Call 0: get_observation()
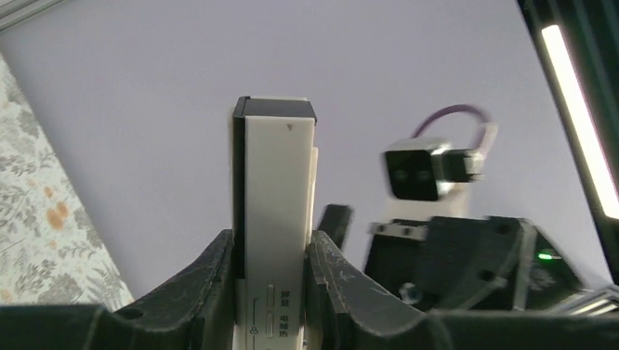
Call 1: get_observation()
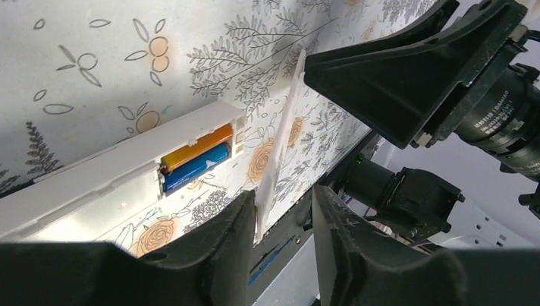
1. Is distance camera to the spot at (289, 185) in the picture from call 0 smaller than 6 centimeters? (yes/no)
no
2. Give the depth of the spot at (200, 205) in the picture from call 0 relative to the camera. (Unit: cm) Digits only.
80.1
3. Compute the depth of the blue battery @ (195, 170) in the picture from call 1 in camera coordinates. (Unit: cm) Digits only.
17.2
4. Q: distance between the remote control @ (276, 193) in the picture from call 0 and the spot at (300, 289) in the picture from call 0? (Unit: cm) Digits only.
3.3
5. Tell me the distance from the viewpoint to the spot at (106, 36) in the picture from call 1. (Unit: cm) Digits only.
12.9
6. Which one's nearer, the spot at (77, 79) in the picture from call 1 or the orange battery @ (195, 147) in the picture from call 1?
spot at (77, 79) in the picture from call 1
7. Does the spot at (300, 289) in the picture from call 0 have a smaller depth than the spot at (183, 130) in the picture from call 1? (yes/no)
yes
